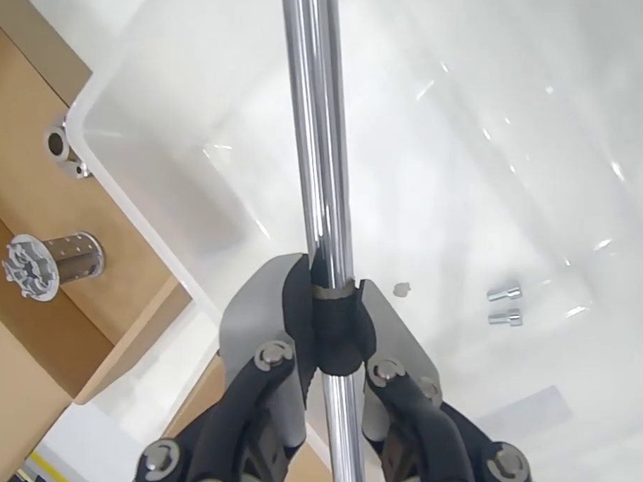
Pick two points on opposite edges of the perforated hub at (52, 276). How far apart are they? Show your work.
True span ≈ 5.0 cm
Edges: (52, 241), (53, 298)
Span in pixels = sqrt((53 - 52)^2 + (298 - 241)^2) = 57 px
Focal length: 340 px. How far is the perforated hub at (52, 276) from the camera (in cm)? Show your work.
Depth = focal length * true span / span in pixels = 340 * 5.0 / 57 = 29.8 cm
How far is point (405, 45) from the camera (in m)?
0.205
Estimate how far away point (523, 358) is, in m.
0.246
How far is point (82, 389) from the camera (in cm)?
30.4
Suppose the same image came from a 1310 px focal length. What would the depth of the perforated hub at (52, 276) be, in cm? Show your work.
Depth = focal length * true span / span in pixels = 1310 * 5.0 / 57 = 114.9 cm
